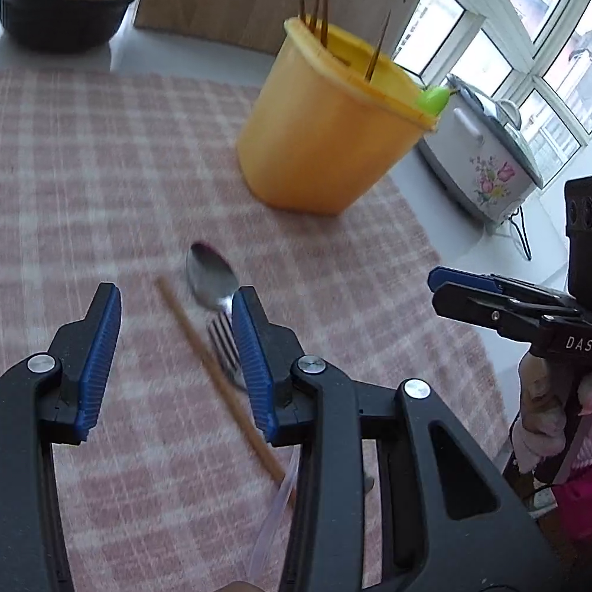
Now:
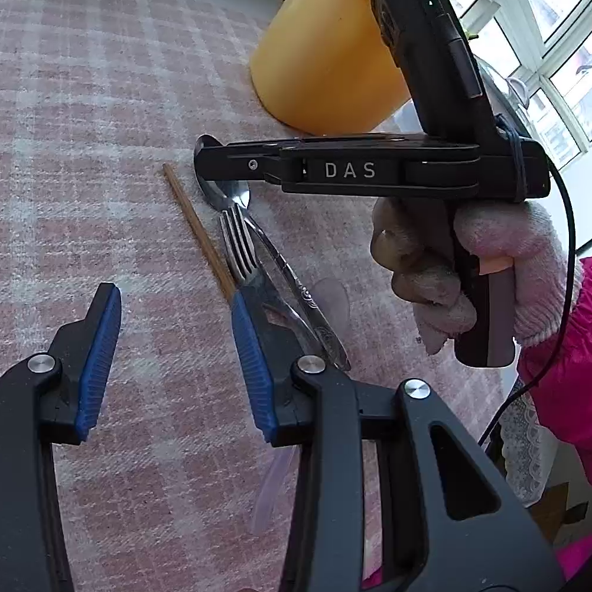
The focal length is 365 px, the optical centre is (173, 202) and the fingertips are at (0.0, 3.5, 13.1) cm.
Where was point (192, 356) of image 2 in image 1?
[192, 442]
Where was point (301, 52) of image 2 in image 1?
[282, 141]
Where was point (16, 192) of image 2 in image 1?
[31, 318]
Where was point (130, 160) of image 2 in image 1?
[128, 275]
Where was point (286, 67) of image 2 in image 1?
[270, 155]
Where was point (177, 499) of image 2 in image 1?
[186, 553]
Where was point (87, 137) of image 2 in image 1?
[87, 257]
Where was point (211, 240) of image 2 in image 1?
[203, 342]
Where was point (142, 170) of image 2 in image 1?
[139, 283]
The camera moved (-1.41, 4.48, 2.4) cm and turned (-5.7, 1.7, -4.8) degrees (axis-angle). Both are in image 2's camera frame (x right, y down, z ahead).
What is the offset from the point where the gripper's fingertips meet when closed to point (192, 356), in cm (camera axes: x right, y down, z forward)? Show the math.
In image 1: (192, 442)
Lens distortion: too large to triangulate
Depth by eye ≈ 16.1 cm
Right of the camera ≈ 0.9 cm
Down from the camera ≈ 7.2 cm
Offset = (right, down, depth) - fingertips = (0.9, 7.2, 16.1) - (0.0, 3.5, 13.1) = (0.9, 3.7, 3.0) cm
Is that point where the fingertips would close? no
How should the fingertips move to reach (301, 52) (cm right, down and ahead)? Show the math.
In image 1: (282, 141)
Lens distortion: too large to triangulate
Depth by eye ≈ 24.2 cm
Right of the camera ≈ 9.4 cm
Down from the camera ≈ -11.1 cm
Offset = (right, down, depth) - fingertips = (9.4, -11.1, 24.2) - (0.0, 3.5, 13.1) = (9.4, -14.6, 11.1) cm
Is that point where the fingertips would close? no
